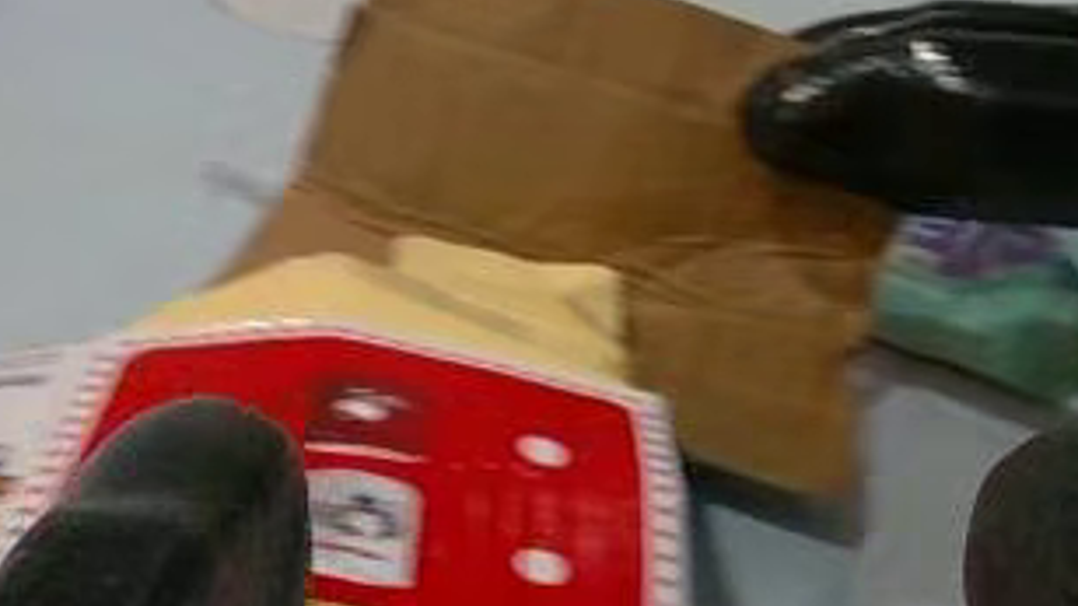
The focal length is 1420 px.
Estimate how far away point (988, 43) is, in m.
0.23
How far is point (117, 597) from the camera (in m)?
0.07
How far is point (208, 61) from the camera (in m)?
0.33
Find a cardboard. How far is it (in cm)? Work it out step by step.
Pixel: (523, 110)
Edges: (331, 77), (870, 302)
Size in pixels = sqrt((870 - 331)^2 + (302 - 77)^2) = 584 px
Actual size: about 10.5 cm
Distance = focal length * actual size / size in pixels = 1420 * 10.5 / 584 = 25.5 cm
